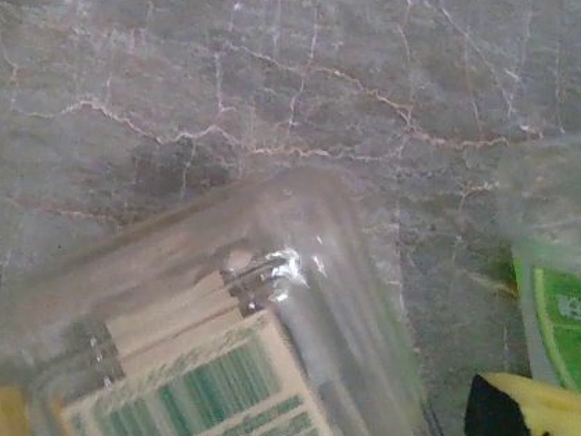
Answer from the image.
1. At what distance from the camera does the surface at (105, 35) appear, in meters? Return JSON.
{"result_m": 0.111}
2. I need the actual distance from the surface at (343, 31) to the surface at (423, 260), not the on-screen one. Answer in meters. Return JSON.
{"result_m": 0.056}
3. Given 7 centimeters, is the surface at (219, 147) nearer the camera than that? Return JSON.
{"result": false}
